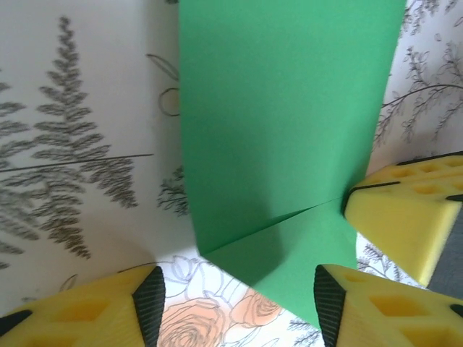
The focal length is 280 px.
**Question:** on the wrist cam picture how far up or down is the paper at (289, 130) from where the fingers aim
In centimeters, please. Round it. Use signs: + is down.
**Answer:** -4

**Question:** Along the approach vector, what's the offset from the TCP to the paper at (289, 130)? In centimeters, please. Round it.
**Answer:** 3

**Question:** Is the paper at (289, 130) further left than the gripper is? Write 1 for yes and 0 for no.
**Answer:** 0

